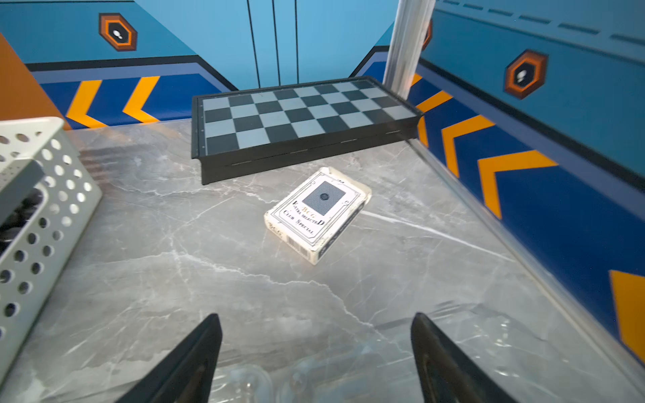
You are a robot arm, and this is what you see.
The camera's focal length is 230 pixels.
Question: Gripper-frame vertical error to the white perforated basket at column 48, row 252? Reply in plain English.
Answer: The TCP, moving up or down in gripper coordinates to center on the white perforated basket at column 48, row 252, needs to go 3.2 cm down.

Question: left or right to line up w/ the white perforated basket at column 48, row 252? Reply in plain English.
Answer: The lateral correction needed for the white perforated basket is to the left.

